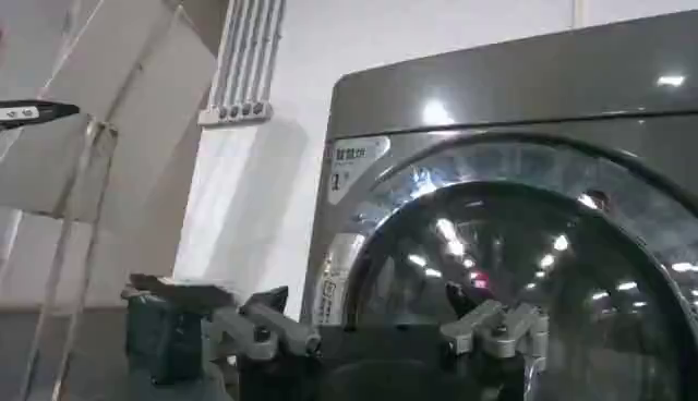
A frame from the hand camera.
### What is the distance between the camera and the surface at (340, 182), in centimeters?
65.4 centimeters

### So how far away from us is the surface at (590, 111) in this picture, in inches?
18.9 inches

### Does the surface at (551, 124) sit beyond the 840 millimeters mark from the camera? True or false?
false

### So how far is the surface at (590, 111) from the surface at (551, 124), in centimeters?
4.9 centimeters

